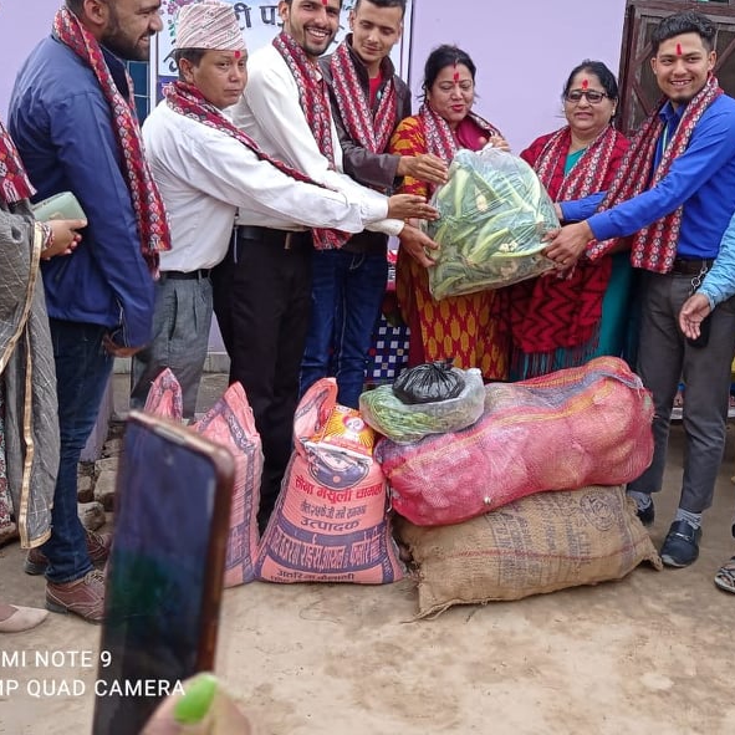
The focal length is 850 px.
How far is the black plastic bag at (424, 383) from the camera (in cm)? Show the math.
Edges: (392, 391), (464, 379)
Real size ≈ 24.0 cm
Size in pixels = √((464 - 392)² + (391 - 379)²) = 73 px
Depth = focal length × real size / size in pixels = 850 × 24.0 / 73 = 279.5 cm
